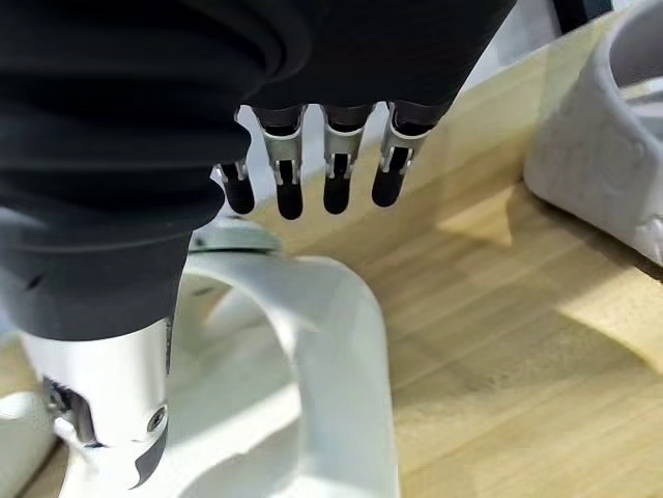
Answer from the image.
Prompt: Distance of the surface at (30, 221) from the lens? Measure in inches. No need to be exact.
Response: 2 inches

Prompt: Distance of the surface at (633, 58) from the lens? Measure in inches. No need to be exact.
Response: 6 inches

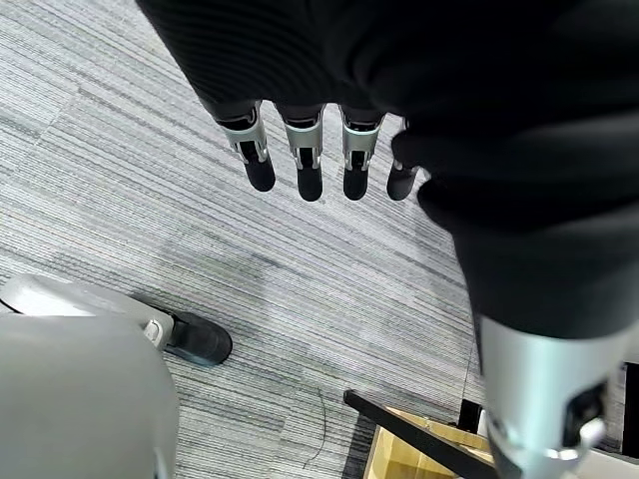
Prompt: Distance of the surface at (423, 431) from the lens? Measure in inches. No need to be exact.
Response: 15 inches

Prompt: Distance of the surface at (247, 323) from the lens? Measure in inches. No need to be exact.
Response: 22 inches

